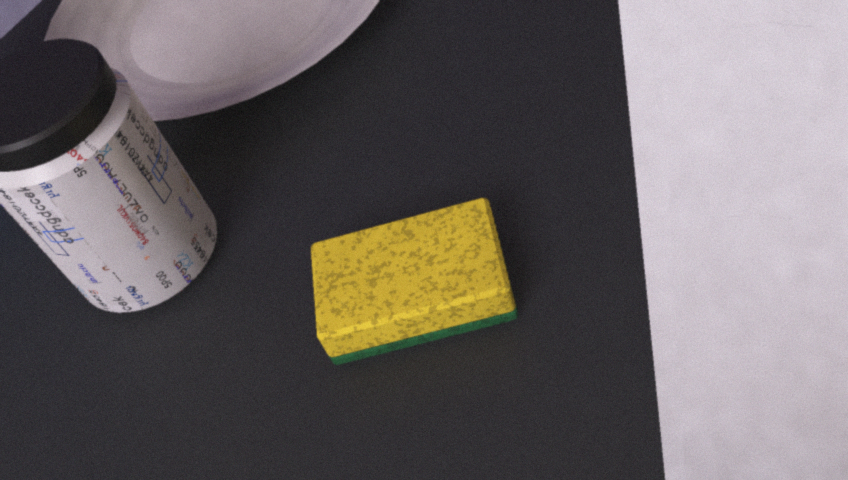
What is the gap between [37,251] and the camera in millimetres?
525

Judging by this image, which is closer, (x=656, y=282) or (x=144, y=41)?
(x=656, y=282)

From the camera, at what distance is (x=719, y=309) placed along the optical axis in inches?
9.96

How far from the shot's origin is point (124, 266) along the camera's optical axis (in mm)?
445

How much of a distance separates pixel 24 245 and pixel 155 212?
13.8 centimetres

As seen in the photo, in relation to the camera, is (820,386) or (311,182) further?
(311,182)

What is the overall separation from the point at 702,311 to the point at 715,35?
0.097 meters

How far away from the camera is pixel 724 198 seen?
21.7cm

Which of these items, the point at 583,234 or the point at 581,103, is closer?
the point at 583,234

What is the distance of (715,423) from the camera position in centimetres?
30.4

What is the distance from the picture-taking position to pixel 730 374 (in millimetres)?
278

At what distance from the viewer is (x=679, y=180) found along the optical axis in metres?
0.215

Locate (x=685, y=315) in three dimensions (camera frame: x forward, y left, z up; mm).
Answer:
(258, -73, -21)

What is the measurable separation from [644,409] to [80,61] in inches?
11.28

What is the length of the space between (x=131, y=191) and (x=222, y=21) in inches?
9.05

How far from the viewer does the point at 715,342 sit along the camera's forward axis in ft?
0.873

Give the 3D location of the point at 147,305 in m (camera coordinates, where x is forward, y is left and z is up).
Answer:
(0.468, 0.140, -0.033)
